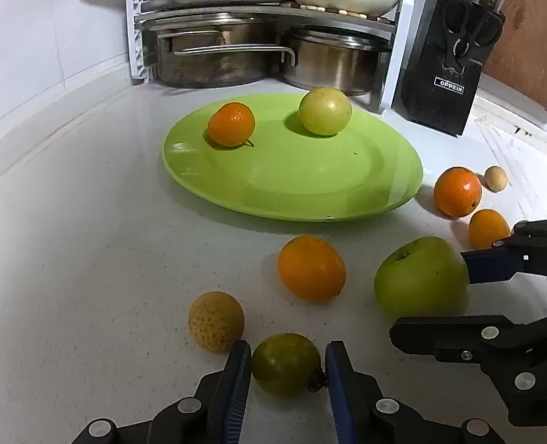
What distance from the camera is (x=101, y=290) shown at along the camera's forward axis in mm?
153

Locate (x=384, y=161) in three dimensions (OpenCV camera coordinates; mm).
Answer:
(95, -55, 251)

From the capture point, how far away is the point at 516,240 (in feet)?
0.413

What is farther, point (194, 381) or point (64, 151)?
point (64, 151)

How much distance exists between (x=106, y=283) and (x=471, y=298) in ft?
0.737

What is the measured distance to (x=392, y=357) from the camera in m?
0.131

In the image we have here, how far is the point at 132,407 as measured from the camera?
0.107 meters

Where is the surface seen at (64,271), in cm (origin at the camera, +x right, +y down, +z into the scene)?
(-13.5, 2.6, 16.1)

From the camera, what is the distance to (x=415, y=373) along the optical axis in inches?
4.90

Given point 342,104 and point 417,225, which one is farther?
point 342,104

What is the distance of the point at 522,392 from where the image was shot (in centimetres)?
5.4

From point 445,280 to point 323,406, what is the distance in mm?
78

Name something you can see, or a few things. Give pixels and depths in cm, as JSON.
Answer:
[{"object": "large green apple", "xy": [421, 278], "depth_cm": 11.9}, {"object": "tan fruit", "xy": [216, 322], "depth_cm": 12.1}, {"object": "green plate", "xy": [292, 184], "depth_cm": 22.4}, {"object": "yellow-green fruit", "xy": [325, 111], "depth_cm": 26.3}, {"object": "small dark-green fruit", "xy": [287, 364], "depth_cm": 10.3}, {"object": "black knife block", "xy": [450, 65], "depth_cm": 30.9}]

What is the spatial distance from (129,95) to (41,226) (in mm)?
294

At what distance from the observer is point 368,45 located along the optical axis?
0.356 m

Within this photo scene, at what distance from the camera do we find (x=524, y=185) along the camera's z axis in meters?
0.295

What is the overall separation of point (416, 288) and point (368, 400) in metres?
0.061

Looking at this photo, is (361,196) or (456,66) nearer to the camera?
(361,196)
